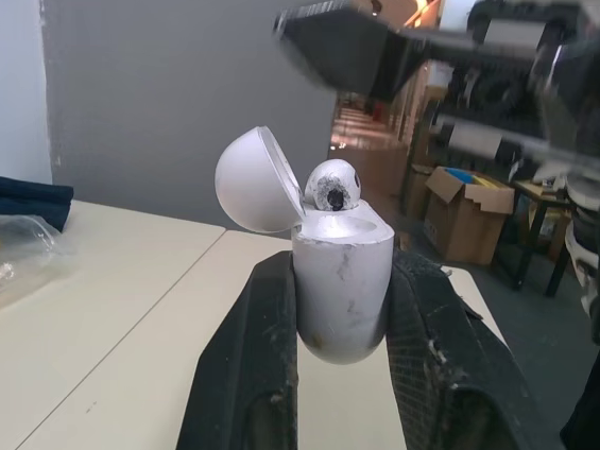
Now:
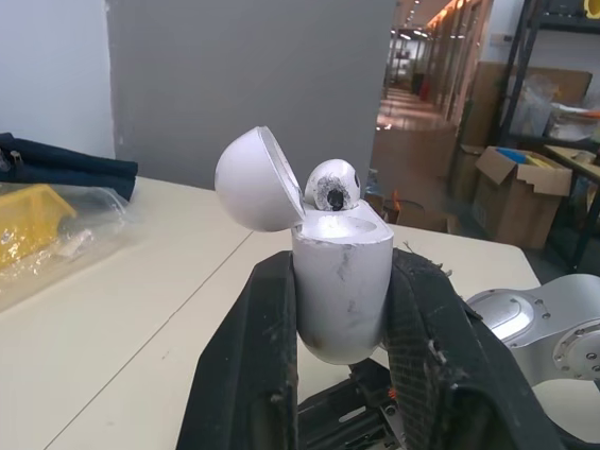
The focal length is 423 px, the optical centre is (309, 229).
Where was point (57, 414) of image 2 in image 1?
out of view
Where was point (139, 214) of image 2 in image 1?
[71, 245]
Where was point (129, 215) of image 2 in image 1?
[58, 247]
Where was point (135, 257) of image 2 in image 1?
[63, 293]
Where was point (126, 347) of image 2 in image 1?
[43, 401]
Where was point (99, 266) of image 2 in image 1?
[20, 305]
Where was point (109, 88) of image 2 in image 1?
[45, 106]
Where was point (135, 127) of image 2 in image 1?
[73, 148]
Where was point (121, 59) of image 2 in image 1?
[58, 77]
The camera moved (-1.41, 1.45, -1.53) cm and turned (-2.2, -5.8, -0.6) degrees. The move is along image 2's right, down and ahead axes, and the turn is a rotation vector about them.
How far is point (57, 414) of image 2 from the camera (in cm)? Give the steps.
Same point in image 1: out of view, so can't triangulate
Depth by eye ≈ 27.1 cm
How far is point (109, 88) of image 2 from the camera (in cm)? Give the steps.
Same point in image 1: (45, 106)
Lens distortion: small
Without the rotation = (45, 106) rotated by (2.2, 5.8, 0.6) degrees = (100, 93)
Parallax in x = 100 − 109 = -9 px, too small to triangulate
Depth by eye ≈ 80.2 cm
